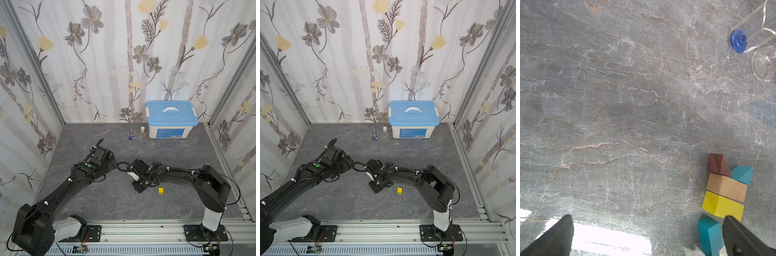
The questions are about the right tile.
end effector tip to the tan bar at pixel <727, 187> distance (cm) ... 20
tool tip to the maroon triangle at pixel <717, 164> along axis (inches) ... 6
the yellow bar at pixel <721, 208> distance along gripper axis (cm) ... 10
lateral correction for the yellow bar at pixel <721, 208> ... right
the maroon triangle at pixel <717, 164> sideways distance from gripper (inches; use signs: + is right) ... 5
